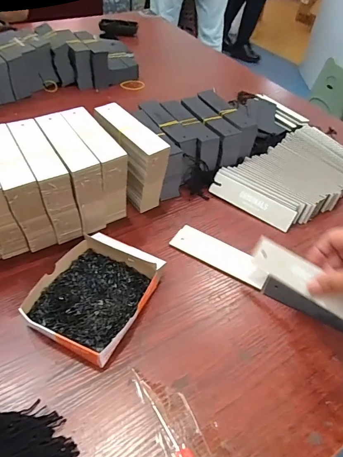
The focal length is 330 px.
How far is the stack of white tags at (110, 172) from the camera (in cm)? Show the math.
Opposite edges: (79, 107), (125, 217)
Physical size ≈ 16.1 cm
Apparent size = √((125 − 79)² + (217 − 107)²) = 119 px
Distance = focal length × physical size ÷ apparent size = 330 × 16.1 ÷ 119 = 44.6 cm
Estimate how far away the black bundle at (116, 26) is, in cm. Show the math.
Opposite edges: (98, 26), (138, 28)
Physical size ≈ 11.4 cm
Apparent size = √((138 − 98)² + (28 − 26)²) = 40 px
Distance = focal length × physical size ÷ apparent size = 330 × 11.4 ÷ 40 = 94.0 cm
